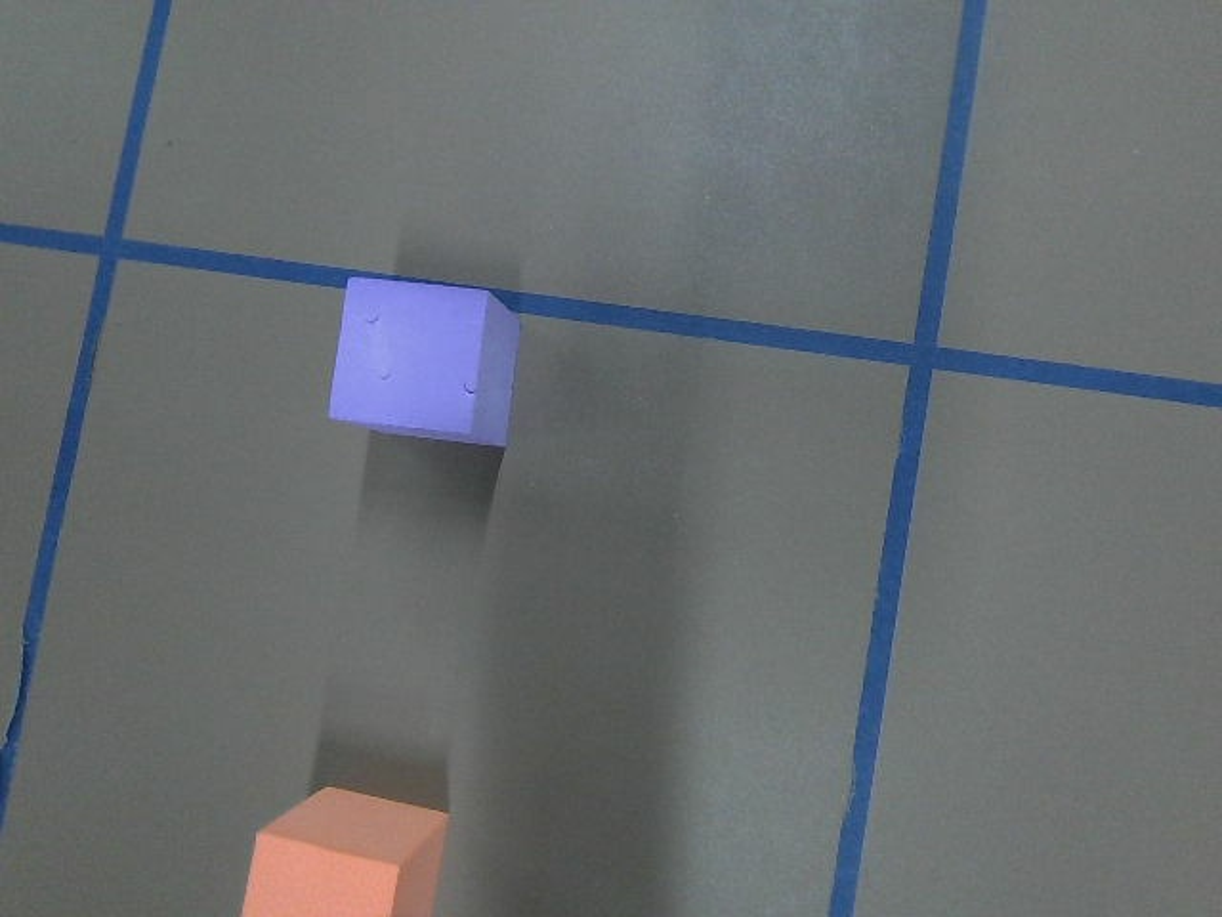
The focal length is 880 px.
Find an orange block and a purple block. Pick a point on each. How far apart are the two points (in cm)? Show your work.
Orange block: at (346, 853), depth ≈ 34.5 cm
Purple block: at (424, 362), depth ≈ 36.0 cm
Gap in the image plane ≈ 19.6 cm
Depth gap = 36.0 − 34.5 = 1.5 cm
Distance = √(gap in the image plane² + depth gap²) = √(19.6² + 1.5²) = 19.7 cm
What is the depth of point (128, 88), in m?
0.452
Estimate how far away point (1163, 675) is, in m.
0.373
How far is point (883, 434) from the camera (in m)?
0.395
